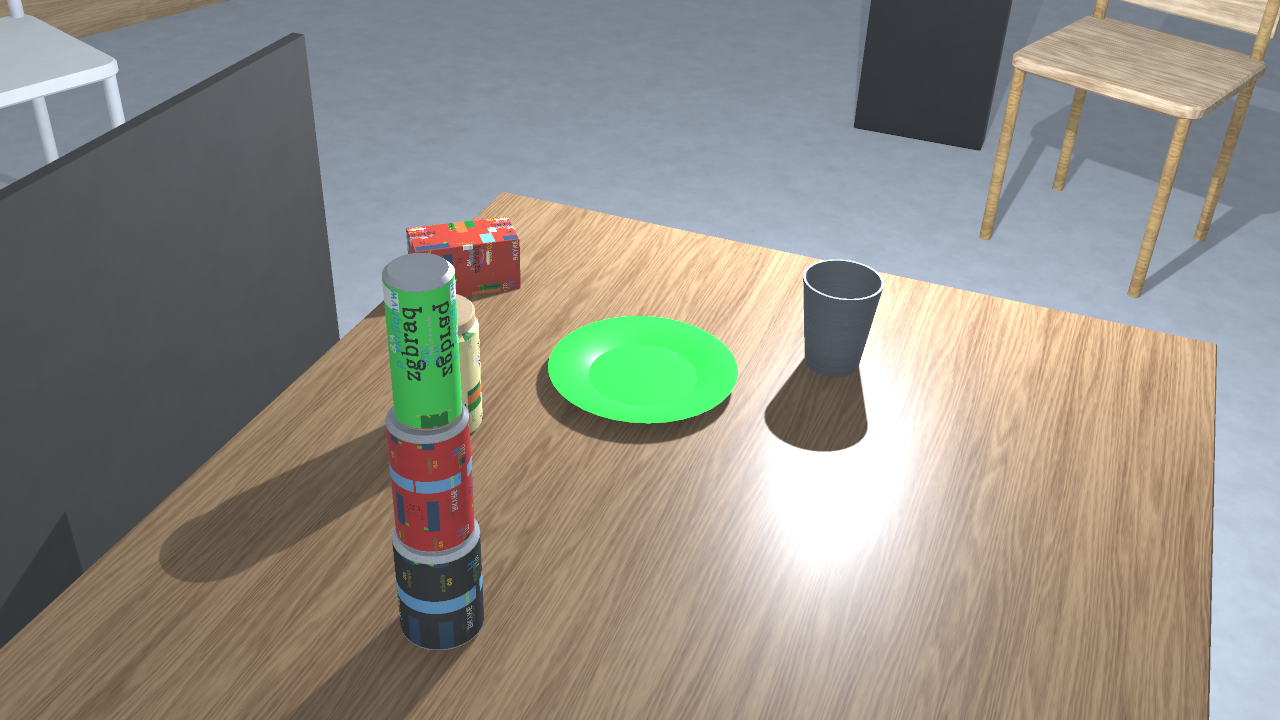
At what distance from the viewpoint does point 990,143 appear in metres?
3.568

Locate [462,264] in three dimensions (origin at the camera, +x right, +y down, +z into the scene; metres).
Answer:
(-0.220, -0.118, 1.581)

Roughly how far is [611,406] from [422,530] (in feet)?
1.326

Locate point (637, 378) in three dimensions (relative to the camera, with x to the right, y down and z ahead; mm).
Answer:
(-3, 21, 1463)

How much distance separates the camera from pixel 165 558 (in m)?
1.198

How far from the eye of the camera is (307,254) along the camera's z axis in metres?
1.995

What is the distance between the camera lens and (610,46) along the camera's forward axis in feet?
13.450

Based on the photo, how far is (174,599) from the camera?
1.154 metres

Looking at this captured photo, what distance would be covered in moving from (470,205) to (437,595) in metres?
2.172

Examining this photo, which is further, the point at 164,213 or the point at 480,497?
the point at 164,213

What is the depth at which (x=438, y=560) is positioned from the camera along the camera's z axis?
1.053m

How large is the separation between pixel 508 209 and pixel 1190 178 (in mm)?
2336

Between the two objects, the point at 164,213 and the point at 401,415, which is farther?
the point at 164,213

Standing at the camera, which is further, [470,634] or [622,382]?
[622,382]

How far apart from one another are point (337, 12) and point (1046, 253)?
250.9 centimetres

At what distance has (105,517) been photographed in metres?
1.686

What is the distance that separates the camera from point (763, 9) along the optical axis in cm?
445.2
